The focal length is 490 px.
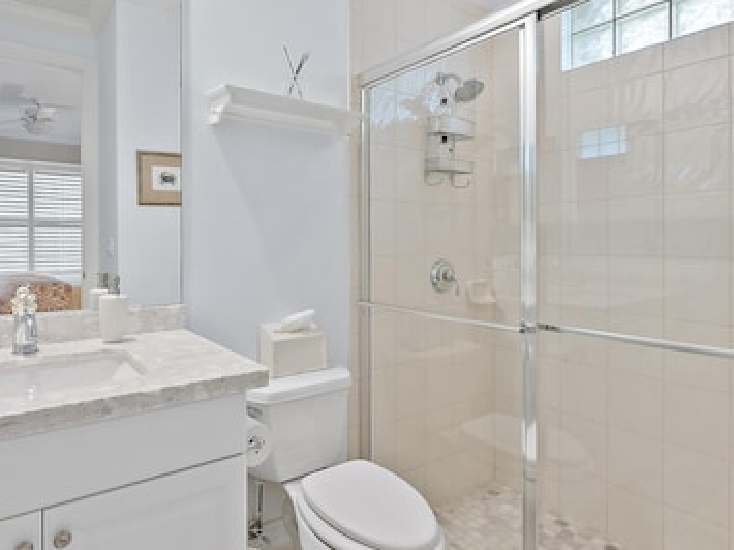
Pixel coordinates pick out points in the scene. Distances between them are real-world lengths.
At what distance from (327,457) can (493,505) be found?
0.65 metres

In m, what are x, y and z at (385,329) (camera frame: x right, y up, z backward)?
(0.04, -0.21, -2.04)

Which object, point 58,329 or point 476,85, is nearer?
point 58,329

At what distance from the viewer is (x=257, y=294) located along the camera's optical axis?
1691mm

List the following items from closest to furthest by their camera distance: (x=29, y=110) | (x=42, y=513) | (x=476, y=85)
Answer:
1. (x=42, y=513)
2. (x=29, y=110)
3. (x=476, y=85)

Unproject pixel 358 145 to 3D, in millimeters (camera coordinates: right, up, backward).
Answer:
(-58, 529, -1992)

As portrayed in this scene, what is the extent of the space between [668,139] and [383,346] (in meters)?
1.24

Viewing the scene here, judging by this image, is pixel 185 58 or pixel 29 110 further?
pixel 185 58

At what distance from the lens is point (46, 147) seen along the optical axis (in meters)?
1.18

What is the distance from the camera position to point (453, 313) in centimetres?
197

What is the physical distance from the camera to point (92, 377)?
1139 millimetres

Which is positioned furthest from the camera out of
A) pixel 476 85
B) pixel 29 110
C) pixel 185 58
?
pixel 476 85

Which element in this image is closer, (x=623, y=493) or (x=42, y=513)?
(x=42, y=513)

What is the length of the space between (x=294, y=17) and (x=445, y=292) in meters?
1.18

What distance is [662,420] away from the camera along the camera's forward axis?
2.03 m

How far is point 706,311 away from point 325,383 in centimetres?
129

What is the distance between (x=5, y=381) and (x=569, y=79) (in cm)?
199

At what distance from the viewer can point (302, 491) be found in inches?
58.0

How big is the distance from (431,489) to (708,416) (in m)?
0.99

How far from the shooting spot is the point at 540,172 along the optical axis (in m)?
1.71

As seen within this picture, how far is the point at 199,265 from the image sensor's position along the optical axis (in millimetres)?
1532

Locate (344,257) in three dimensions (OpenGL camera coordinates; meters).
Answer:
(-0.12, 0.08, -1.97)

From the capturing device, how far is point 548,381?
188 cm
